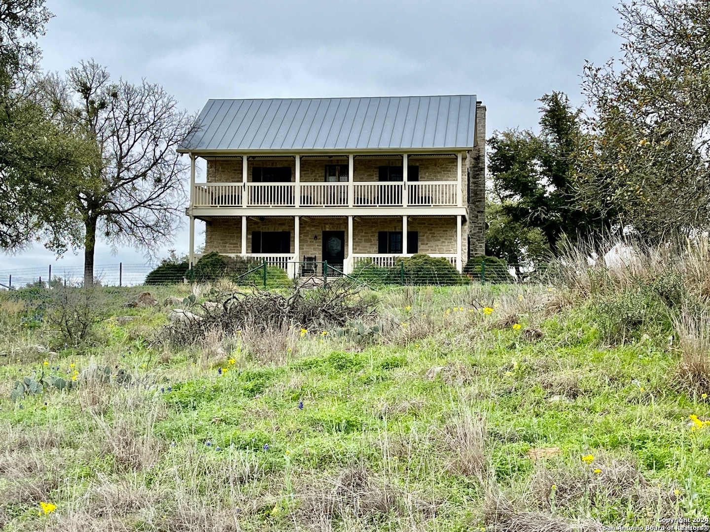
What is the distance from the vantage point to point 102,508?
422 cm

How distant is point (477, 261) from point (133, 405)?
21.1m

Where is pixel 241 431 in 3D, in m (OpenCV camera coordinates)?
(-0.90, 1.31, 5.38)

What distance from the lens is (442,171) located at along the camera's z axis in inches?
1129

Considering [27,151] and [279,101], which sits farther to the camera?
[279,101]

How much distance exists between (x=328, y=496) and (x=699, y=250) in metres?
6.26

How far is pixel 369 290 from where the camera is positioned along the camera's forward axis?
52.8 ft

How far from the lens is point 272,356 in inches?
323

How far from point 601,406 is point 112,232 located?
26.3 meters

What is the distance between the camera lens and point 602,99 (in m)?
13.1

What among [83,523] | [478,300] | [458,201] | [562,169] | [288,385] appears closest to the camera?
[83,523]

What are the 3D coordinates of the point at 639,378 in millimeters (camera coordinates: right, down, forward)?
(2571, 1019, 6133)

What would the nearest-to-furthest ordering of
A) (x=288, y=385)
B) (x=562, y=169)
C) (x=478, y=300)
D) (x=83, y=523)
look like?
(x=83, y=523) → (x=288, y=385) → (x=478, y=300) → (x=562, y=169)

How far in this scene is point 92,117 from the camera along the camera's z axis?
2866 cm

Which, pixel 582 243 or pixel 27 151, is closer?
pixel 582 243

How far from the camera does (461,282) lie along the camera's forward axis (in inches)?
813

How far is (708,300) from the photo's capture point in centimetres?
740

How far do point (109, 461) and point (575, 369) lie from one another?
4.19 metres

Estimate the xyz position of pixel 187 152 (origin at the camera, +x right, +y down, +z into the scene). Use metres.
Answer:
(-6.86, -4.64, 27.69)

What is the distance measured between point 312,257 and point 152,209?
7.08 metres

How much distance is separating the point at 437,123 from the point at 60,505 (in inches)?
988

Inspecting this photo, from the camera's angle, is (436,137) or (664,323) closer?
(664,323)

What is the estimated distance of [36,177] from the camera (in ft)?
59.1
